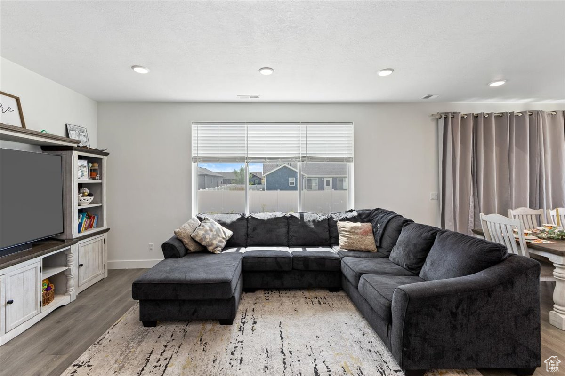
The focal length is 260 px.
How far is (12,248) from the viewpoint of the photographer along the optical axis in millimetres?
2404

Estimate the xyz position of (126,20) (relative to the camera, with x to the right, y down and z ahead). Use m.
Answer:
(-1.19, -1.28, 2.02)

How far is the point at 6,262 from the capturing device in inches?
86.0

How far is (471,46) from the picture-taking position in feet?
8.03

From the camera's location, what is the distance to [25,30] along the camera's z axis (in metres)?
2.15

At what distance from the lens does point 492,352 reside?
69.2 inches

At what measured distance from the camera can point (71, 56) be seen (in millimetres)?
2592

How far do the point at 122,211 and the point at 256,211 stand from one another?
2.06m

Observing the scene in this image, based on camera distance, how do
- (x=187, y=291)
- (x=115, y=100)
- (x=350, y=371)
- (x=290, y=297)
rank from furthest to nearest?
(x=115, y=100) → (x=290, y=297) → (x=187, y=291) → (x=350, y=371)

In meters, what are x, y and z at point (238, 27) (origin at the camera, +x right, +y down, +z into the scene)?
(-0.35, -1.28, 2.11)

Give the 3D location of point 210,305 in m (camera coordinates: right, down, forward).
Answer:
(-0.66, 1.08, 2.43)

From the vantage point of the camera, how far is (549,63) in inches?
111

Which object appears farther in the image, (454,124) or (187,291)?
(454,124)

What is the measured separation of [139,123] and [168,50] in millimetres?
2020

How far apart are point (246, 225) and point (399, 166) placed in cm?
262

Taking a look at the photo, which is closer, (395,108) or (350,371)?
(350,371)

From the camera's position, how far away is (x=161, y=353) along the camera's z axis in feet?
6.70

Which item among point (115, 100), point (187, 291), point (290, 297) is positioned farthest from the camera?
point (115, 100)

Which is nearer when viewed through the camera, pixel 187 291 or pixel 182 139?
pixel 187 291

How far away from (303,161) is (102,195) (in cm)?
294

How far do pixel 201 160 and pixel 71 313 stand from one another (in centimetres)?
242

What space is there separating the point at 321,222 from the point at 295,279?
95 centimetres

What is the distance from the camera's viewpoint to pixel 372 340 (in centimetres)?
220
